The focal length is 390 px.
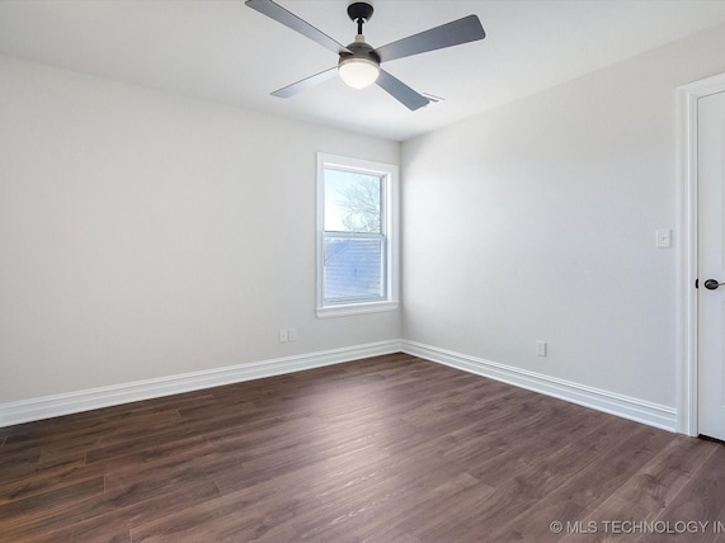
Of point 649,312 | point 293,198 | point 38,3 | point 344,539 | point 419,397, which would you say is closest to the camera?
point 344,539

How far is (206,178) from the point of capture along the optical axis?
11.6 ft

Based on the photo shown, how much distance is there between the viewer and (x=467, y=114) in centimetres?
385

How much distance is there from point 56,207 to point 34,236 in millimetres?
250

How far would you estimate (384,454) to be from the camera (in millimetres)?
2288

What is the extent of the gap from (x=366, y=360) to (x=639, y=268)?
273 cm

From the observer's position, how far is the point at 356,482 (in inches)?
79.0

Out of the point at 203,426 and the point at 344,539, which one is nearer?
the point at 344,539

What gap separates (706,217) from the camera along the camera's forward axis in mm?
2382

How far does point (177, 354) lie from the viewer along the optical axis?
3.42 m

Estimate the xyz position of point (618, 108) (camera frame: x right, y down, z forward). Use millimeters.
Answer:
(1847, -1174, 2779)

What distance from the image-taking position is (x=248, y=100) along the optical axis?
3.53m

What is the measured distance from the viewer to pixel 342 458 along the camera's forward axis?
88.8 inches

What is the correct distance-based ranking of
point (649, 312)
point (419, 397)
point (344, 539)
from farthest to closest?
point (419, 397) → point (649, 312) → point (344, 539)

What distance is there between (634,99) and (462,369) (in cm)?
270

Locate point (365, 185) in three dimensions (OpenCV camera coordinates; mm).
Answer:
(36, -1012, 4657)

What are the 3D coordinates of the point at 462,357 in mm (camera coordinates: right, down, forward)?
(1035, 880, 4020)

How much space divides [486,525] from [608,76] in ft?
9.98

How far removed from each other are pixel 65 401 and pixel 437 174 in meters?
3.86

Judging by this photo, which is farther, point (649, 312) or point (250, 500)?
point (649, 312)

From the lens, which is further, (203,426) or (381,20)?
(203,426)

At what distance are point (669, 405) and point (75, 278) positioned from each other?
14.0 feet

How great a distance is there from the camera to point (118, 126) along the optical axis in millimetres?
3156
